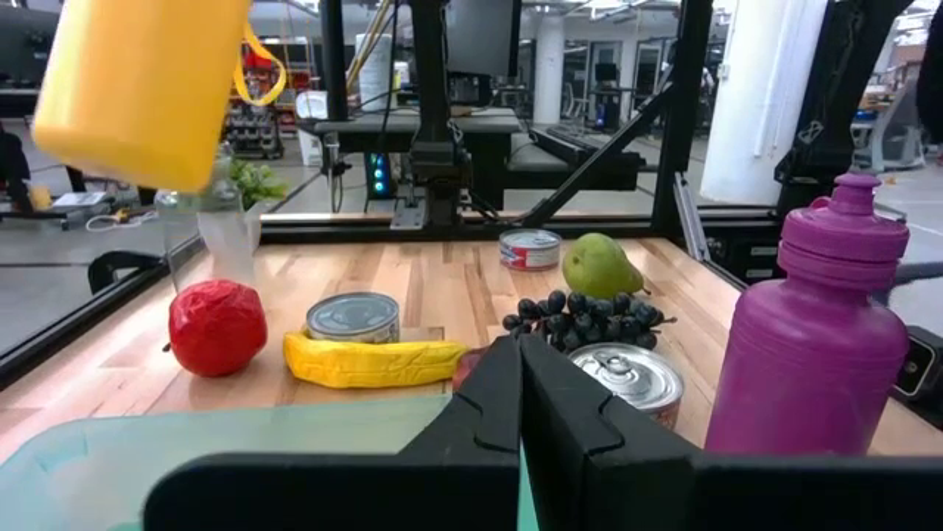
[request] Would cropping away the left half of this picture keep the yellow squeeze bottle seen at (139,78) in view?
[reply] no
[request] Suppose the green pear leans over sideways onto the red ball. Which side of the green pear should be propped, left or right, camera's view?
[reply] left
[request] If the camera were pointing due south, would the yellow squeeze bottle seen at (139,78) be east or west of the green pear?
[reply] east
[request] First claim: the yellow squeeze bottle seen at (139,78) is nearer the camera than the green pear. Second claim: the green pear is nearer the camera than the yellow squeeze bottle seen at (139,78). Which is true, the first claim or the second claim?
[reply] the first claim
[request] Would the camera flash's light be weaker by the time it reached the green pear than at the yellow squeeze bottle seen at (139,78)?
[reply] yes
[request] To extend this photo's scene beyond the gripper, continuing away from the red ball, should I add canvas on the left or right edge?
[reply] right
